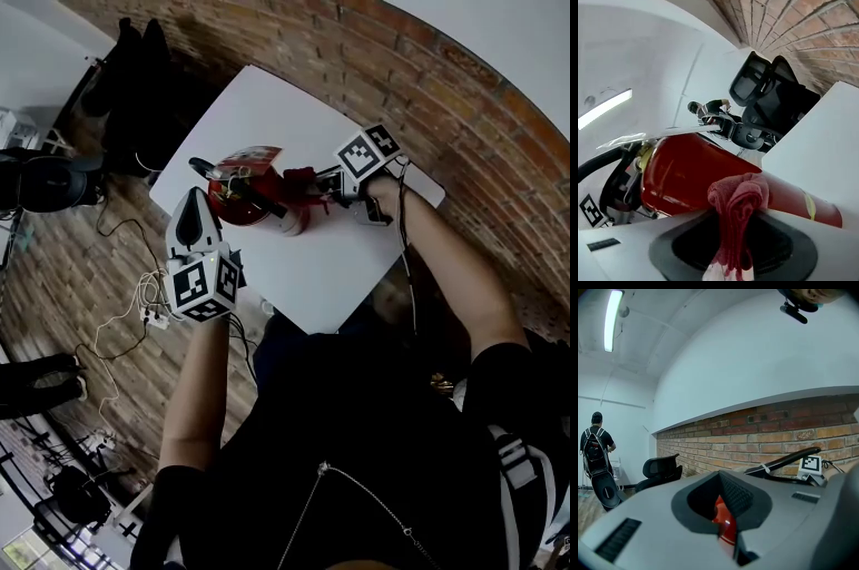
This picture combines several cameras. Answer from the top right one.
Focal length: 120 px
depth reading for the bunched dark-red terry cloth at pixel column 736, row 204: 0.09 m
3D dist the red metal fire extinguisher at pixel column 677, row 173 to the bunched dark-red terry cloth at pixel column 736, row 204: 0.07 m
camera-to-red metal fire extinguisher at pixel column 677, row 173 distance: 0.12 m
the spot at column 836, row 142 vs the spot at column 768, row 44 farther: the spot at column 768, row 44
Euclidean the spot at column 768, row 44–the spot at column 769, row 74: 0.51 m
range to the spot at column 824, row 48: 0.27 m
